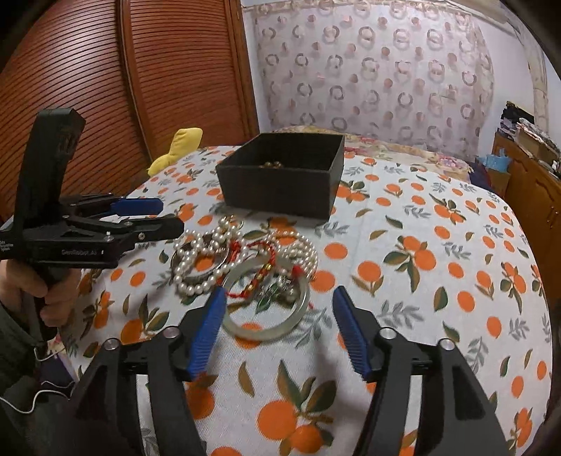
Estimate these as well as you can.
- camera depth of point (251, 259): 0.188 m
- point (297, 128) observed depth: 1.336 m
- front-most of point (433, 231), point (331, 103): Point (433, 231)
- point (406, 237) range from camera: 0.191 m
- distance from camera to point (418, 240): 0.185 m
